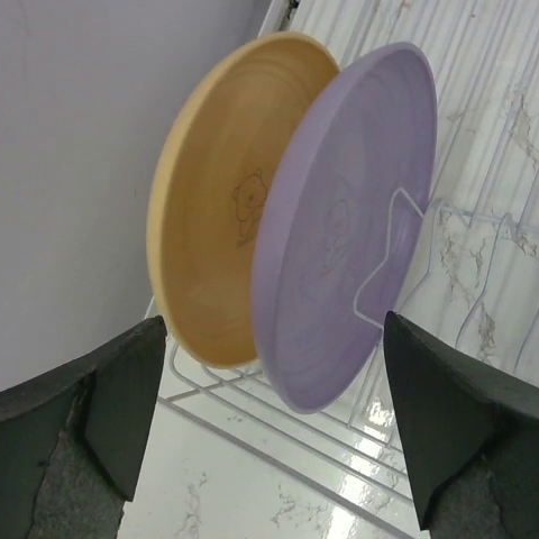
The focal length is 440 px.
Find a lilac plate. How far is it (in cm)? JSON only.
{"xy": [363, 145], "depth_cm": 22.0}
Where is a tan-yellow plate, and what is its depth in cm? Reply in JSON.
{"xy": [235, 124], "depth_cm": 23.9}
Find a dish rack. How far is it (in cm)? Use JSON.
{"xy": [520, 275], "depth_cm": 30.8}
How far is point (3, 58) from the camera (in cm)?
26.7
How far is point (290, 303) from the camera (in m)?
0.198
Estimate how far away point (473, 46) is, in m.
0.354
